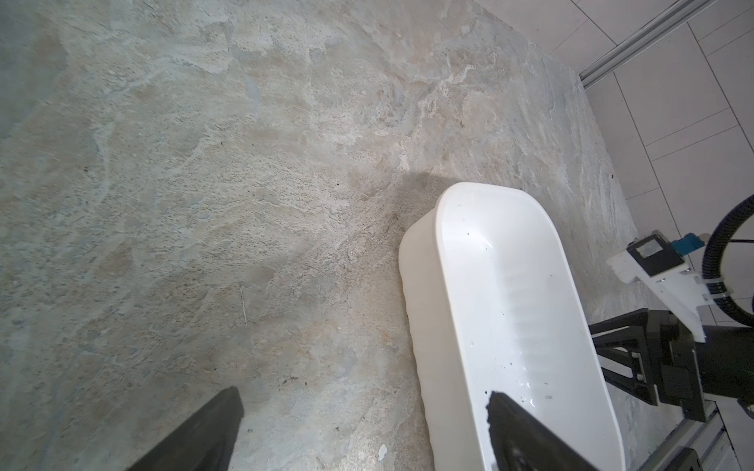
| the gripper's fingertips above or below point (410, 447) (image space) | above |
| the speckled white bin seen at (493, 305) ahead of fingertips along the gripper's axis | 0.162 meters |
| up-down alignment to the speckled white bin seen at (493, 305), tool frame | 0.102 meters down |
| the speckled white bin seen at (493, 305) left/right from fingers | 0.132 meters to the right |
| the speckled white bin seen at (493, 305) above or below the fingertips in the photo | above |
